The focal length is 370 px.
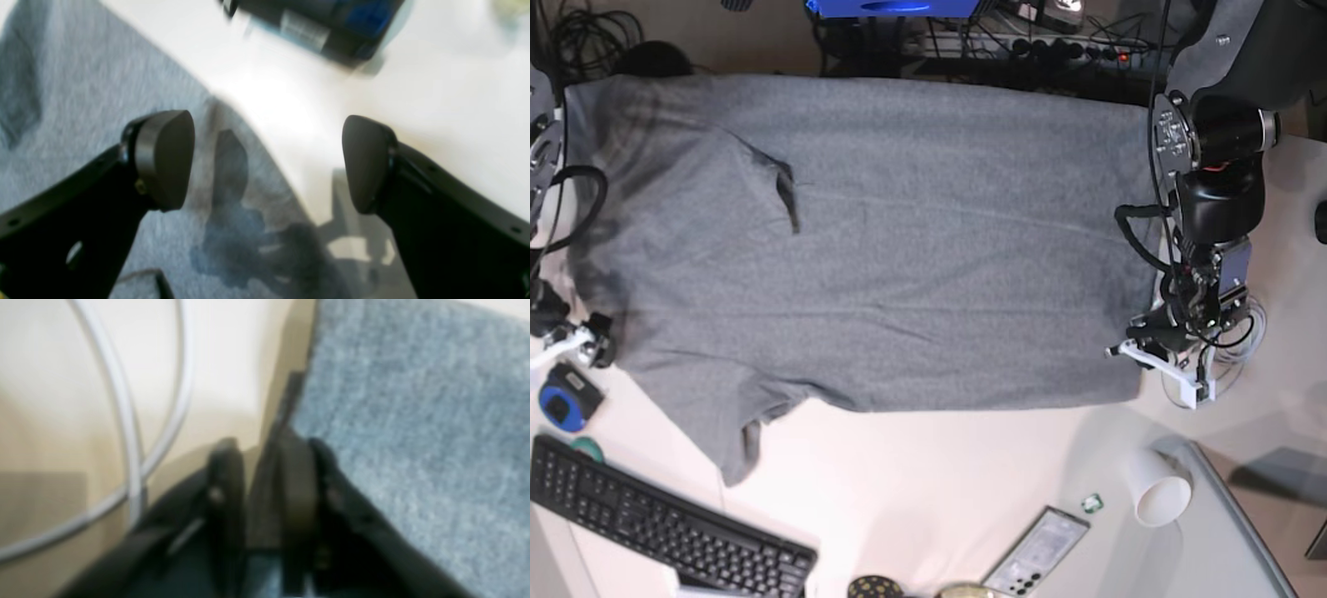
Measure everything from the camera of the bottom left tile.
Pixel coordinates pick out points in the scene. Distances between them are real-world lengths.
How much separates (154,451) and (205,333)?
0.039m

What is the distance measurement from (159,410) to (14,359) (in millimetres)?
43

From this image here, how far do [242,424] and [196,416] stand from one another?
0.014m

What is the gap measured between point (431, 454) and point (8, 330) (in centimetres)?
13.5

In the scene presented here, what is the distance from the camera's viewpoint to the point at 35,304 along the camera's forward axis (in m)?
0.111

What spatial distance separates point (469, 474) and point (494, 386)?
0.098 ft

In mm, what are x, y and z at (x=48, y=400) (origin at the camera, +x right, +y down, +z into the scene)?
(-63, -14, 109)

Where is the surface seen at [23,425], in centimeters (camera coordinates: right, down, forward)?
(-6.9, -0.6, 10.7)

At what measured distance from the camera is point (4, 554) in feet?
0.338

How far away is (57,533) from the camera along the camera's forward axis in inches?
4.14

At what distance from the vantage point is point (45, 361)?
110 millimetres

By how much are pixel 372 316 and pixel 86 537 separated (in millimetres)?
105

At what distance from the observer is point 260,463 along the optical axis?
11.3 cm

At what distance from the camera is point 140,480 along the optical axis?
10.9 cm

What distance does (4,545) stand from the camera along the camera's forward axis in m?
0.103

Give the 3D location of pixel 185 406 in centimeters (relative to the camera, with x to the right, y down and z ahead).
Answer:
(-2.4, -1.2, 11.3)

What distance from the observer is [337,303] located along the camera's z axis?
0.112 meters

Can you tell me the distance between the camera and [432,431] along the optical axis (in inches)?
4.81
